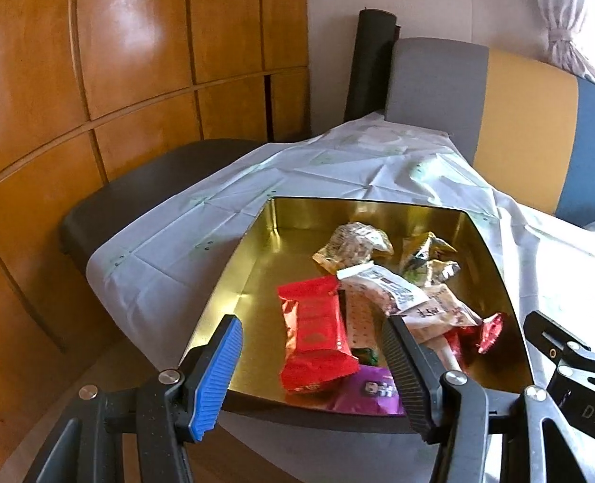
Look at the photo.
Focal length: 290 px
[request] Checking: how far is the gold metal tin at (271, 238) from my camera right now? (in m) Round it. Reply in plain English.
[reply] From the viewpoint of this photo, the gold metal tin at (271, 238) is 0.41 meters away.
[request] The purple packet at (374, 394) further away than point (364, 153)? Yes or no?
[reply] No
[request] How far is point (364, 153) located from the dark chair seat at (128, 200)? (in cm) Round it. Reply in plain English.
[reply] The straight-line distance between point (364, 153) and the dark chair seat at (128, 200) is 54 centimeters.
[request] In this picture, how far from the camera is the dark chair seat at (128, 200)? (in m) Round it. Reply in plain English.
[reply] In camera coordinates, the dark chair seat at (128, 200) has a depth of 0.55 meters.
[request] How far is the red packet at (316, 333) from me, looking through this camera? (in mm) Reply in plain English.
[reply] From the lens, the red packet at (316, 333) is about 234 millimeters away.
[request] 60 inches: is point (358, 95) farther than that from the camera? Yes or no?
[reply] No
